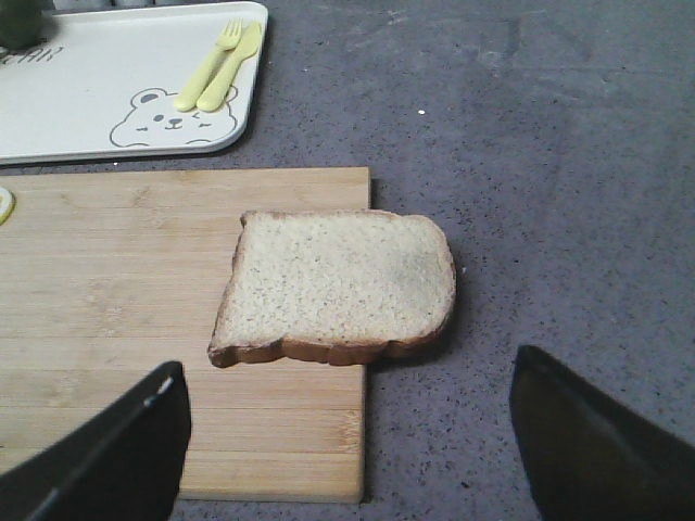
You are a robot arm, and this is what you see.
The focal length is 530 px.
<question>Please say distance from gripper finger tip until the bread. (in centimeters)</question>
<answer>~20.3 cm</answer>
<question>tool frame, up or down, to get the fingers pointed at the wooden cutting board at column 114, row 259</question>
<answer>down</answer>
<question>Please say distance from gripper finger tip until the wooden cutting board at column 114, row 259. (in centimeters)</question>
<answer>~30.2 cm</answer>
